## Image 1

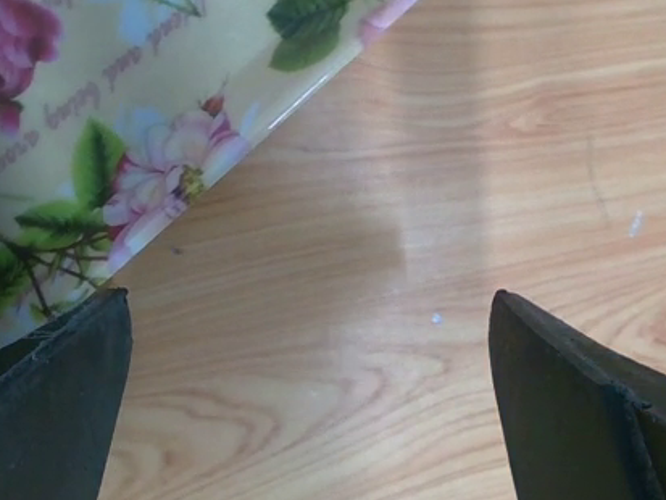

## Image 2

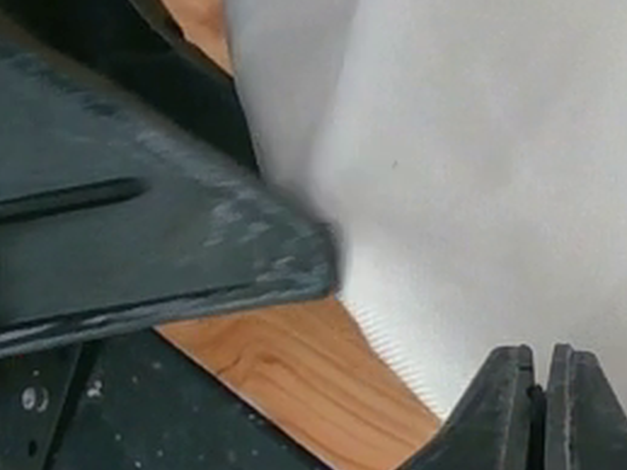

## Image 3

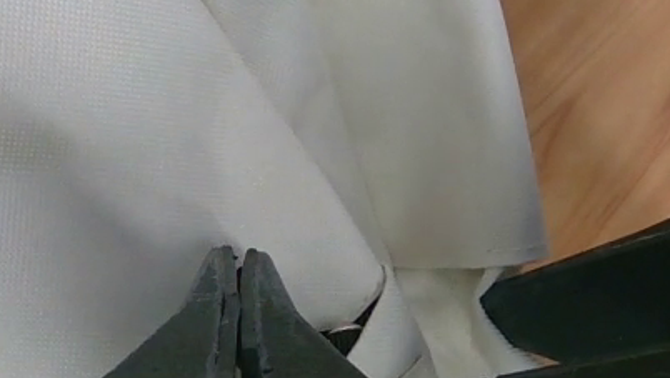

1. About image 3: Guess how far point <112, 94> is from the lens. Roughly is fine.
14 cm
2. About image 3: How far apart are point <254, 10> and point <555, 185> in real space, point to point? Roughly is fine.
12 cm
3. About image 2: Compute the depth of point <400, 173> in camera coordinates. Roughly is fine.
20 cm
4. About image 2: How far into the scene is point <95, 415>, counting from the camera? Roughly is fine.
42 cm
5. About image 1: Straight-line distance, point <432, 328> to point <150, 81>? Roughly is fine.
9 cm
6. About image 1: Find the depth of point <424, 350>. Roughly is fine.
18 cm
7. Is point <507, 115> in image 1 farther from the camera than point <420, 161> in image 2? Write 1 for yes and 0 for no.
0
